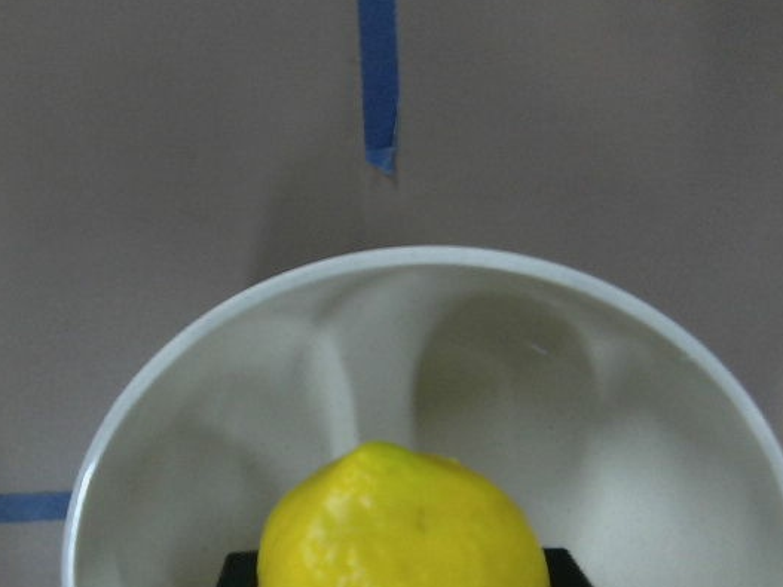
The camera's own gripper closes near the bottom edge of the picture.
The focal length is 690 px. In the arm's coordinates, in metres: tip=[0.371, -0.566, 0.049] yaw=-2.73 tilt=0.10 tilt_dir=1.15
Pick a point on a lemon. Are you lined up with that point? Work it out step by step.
Lemon: at (403, 572)
Where the gripper would land: (396, 490)
Gap right in the image ≈ 0.002 m
Gap up in the image ≈ 0.021 m (measured in the arm's xy plane; from this camera angle, the point appears below the landing spot)
Image right, in the arm's axes = (cos(yaw), sin(yaw)) = (cos(-2.73), sin(-2.73)) = (-0.916, -0.400)
Image up, in the arm's axes = (-sin(yaw), cos(yaw)) = (0.400, -0.916)
Move = gap right × image right + gap up × image up = 0.002 × (-0.916, -0.400) + 0.021 × (0.400, -0.916) = (0.007, -0.020) m
New position = tip + move = (0.371, -0.566) + (0.007, -0.020) = (0.378, -0.586) m
Distance to move = √(0.007² + (-0.020)²) = 0.021 m
Lined up (within 0.02 m)? 0.021 ≥ 0.02, so no
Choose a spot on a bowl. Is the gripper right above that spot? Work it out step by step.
Bowl: at (517, 366)
Where the gripper would land: (396, 490)
Gap right in the image ≈ 0.035 m
Gap up in the image ≈ 0.040 m
Image right, in the arm's axes = (cos(yaw), sin(yaw)) = (cos(-2.73), sin(-2.73)) = (-0.916, -0.400)
Image up, in the arm's axes = (-sin(yaw), cos(yaw)) = (0.400, -0.916)
Move = gap right × image right + gap up × image up = 0.035 × (-0.916, -0.400) + 0.040 × (0.400, -0.916) = (-0.016, -0.051) m
New position = tip + move = (0.371, -0.566) + (-0.016, -0.051) = (0.355, -0.617) m
Distance to move = √((-0.016)² + (-0.051)²) = 0.053 m
Lined up (within 0.02 m)? 0.053 ≥ 0.02, so no
